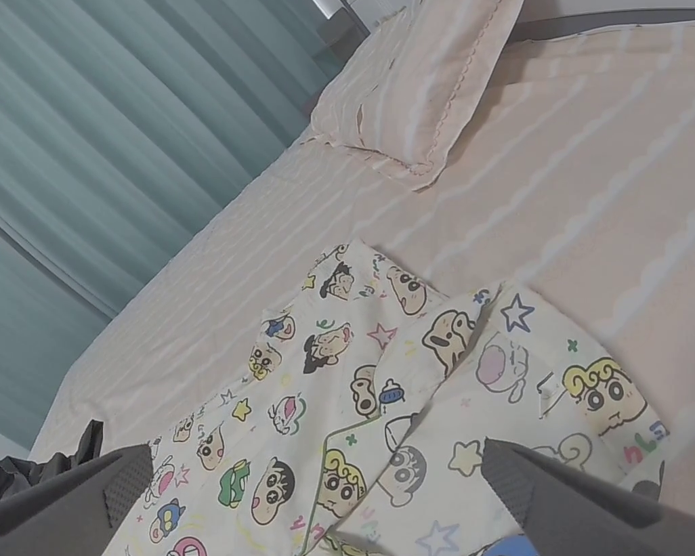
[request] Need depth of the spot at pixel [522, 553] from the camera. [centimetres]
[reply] 12.3 centimetres.
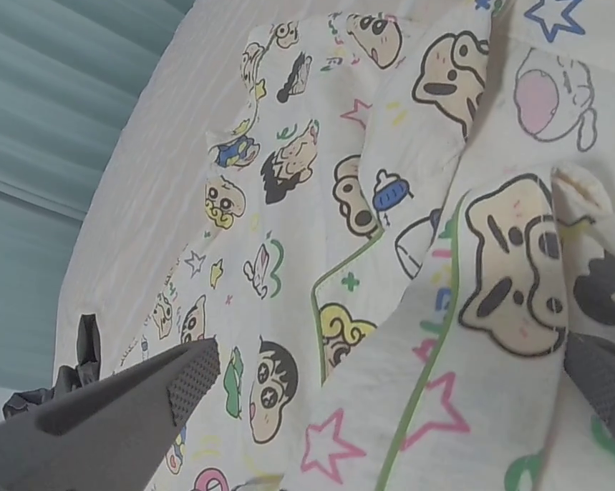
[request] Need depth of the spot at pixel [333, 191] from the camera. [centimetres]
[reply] 18.6 centimetres.
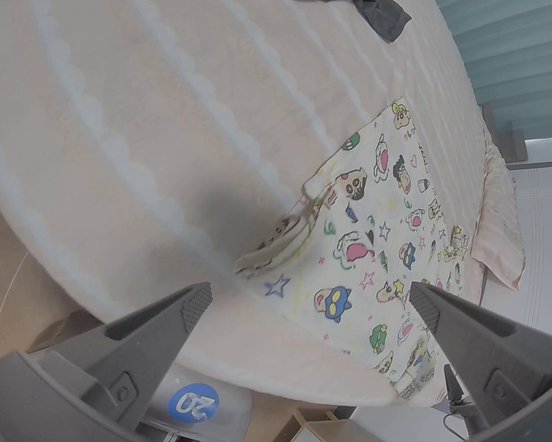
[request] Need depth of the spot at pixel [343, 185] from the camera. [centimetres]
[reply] 21.6 centimetres.
